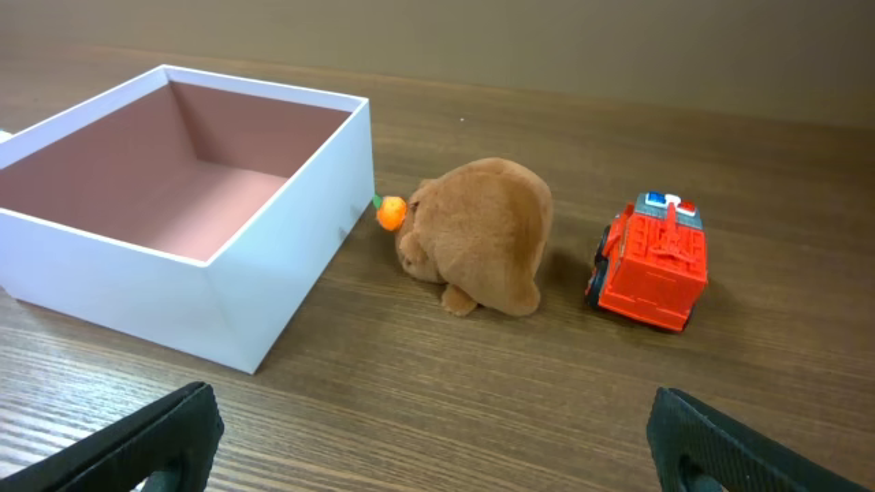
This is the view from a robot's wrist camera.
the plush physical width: 10 cm
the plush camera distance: 27 cm
